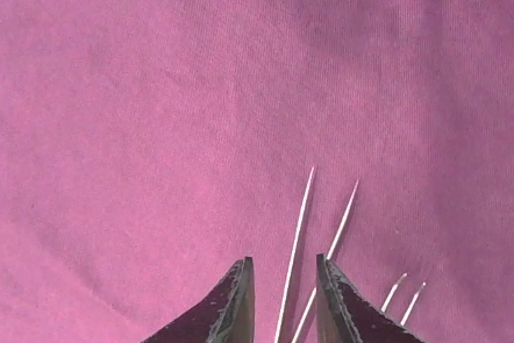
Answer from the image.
Q1. The matte purple cloth @ (80, 94): still ahead of the fingertips after they advance 0.12m in the direction they face?
Options: No | Yes
A1. No

Q2. side-to-side offset of the matte purple cloth @ (80, 94) from fingertips
Options: left: 0.081m | right: 0.081m
A2. left: 0.081m

